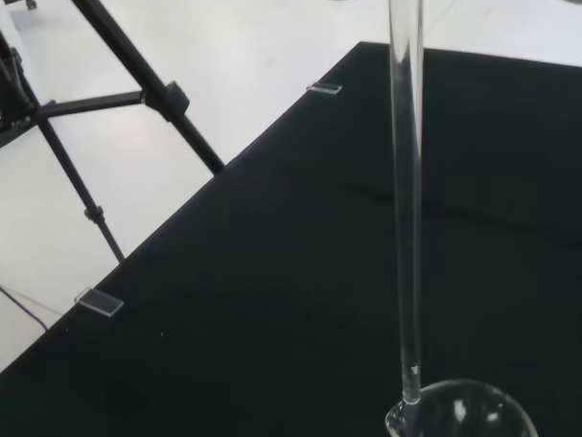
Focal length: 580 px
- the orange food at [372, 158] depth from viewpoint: No orange food in this image
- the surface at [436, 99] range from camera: 0.732 m
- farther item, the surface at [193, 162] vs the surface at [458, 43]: The surface at [458, 43]
